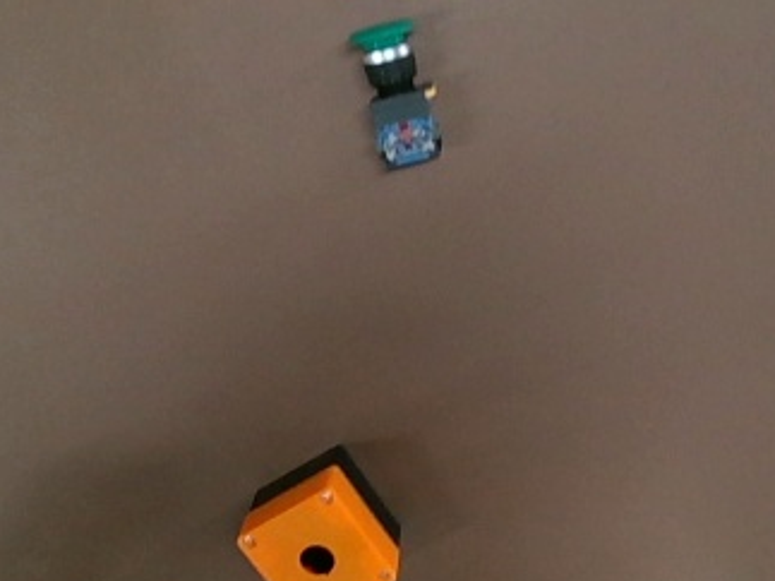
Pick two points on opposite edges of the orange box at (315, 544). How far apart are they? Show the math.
True span ≈ 8.9 cm
Endpoints: (266, 580), (379, 499)
Span in the image = √((379 − 266)² + (580 − 499)²) = 139 px
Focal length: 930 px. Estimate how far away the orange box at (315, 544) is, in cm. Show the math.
Distance from the camera = focal length × true span ÷ span in the image = 930 × 8.9 ÷ 139 = 59.5 cm
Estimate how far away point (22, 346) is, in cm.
60.1
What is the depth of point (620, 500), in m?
0.64
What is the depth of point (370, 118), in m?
0.55
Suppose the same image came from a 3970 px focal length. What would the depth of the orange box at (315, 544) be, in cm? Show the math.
Distance from the camera = focal length × true span ÷ span in the image = 3970 × 8.9 ÷ 139 = 254.2 cm
